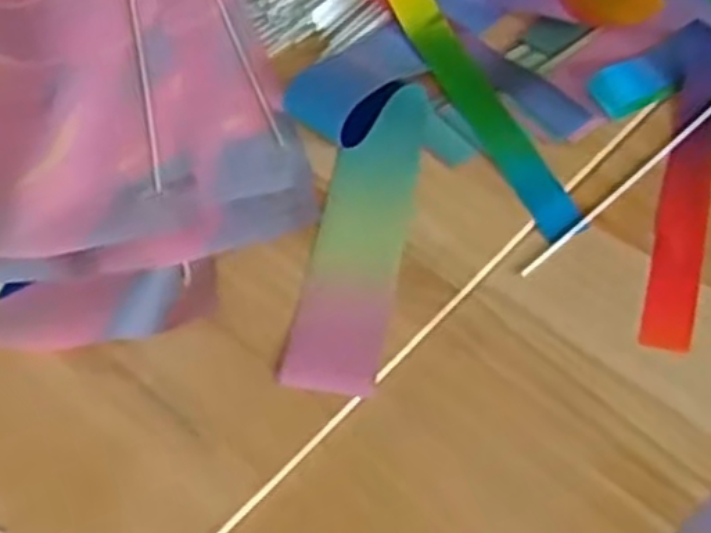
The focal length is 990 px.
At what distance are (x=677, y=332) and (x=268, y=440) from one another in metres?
0.173

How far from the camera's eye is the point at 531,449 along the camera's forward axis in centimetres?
39.0

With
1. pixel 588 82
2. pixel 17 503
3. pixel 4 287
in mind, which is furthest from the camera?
pixel 588 82

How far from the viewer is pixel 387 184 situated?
0.459m

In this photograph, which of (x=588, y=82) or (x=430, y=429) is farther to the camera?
(x=588, y=82)

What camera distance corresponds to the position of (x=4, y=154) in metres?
0.466

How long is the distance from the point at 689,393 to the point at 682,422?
13mm

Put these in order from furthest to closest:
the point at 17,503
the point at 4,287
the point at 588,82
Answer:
the point at 588,82
the point at 4,287
the point at 17,503

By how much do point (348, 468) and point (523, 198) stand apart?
15.2cm

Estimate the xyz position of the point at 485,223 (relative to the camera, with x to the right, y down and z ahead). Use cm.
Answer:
(5.8, -1.9, 44.7)

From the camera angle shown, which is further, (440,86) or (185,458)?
(440,86)

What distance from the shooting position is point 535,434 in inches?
15.50

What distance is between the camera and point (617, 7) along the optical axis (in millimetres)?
510

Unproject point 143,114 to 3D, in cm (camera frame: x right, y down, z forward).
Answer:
(-10.3, -7.4, 47.8)

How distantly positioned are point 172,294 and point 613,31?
0.255 meters

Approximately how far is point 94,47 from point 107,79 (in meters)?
0.022

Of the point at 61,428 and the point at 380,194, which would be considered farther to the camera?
the point at 380,194

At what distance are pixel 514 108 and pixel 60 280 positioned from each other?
228 millimetres

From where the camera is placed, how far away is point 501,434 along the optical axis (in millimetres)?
394

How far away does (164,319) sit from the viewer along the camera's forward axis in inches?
16.79

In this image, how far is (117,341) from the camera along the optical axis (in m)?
0.421

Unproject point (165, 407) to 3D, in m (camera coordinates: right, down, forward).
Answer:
(-0.077, 0.057, 0.400)

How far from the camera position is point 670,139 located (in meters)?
0.468
